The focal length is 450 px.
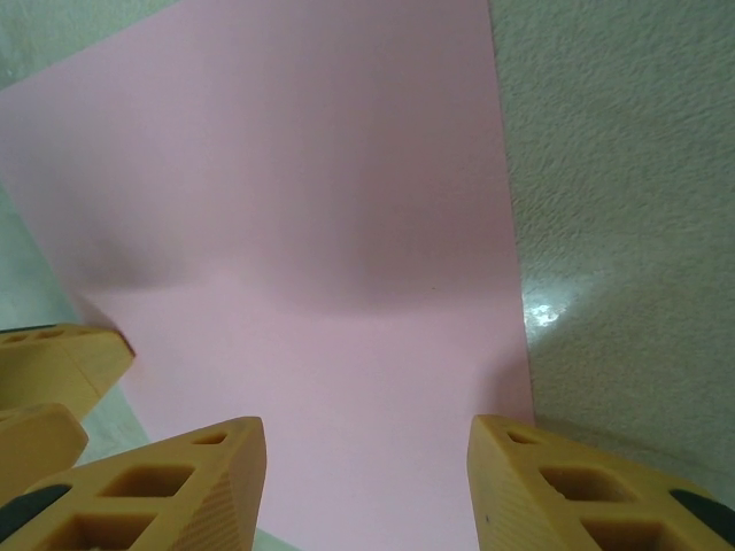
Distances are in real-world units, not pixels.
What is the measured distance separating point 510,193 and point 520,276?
15 millimetres

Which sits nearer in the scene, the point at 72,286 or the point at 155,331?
the point at 155,331

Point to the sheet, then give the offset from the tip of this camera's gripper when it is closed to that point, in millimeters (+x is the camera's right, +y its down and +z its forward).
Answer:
(310, 218), offset (-12, -46, 4)

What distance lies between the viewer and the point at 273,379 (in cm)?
13.9

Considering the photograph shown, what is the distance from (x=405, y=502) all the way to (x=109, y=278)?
0.427 feet

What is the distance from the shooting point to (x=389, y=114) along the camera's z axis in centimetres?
7.7

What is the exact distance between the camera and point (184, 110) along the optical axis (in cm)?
10.3

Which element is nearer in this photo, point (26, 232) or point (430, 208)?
point (430, 208)

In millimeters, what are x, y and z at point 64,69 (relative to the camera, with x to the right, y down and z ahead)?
(-80, -54, 120)

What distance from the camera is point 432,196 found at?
0.263 feet

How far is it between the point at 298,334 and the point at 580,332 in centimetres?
7.1

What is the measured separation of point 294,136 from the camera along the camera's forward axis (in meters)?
0.090

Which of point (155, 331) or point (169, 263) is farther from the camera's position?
point (155, 331)

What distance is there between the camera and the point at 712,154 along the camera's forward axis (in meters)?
0.056

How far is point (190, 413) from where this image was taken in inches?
7.39

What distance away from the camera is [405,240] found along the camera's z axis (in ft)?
0.288

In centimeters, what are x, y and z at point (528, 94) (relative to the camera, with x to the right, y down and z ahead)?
(2.3, -2.5, 6.4)

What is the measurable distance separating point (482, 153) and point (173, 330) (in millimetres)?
129
